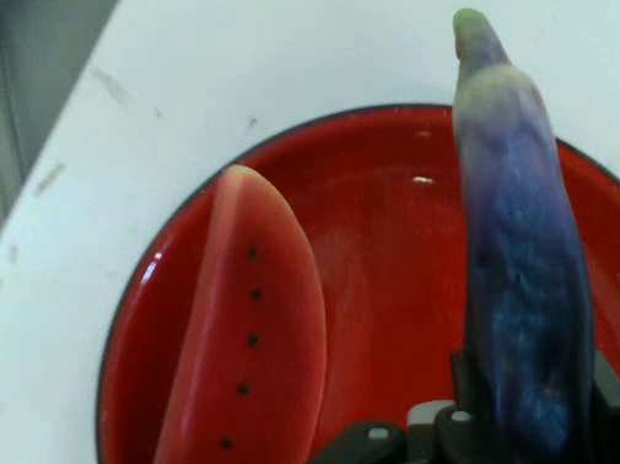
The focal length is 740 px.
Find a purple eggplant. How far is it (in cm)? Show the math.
Pixel: (523, 289)
Edge pixels: (469, 262), (583, 254)
Apparent size = sqrt((583 - 469)**2 + (262 - 254)**2) = 114 px
Physical size ~ 2.4 cm
Distance from the camera = focal length * physical size / apparent size = 740 * 2.4 / 114 = 15.6 cm
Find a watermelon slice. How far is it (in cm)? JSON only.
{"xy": [235, 373], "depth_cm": 26.0}
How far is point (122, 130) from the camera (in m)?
0.360
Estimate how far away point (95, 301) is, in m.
0.339
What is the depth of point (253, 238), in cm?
26.6
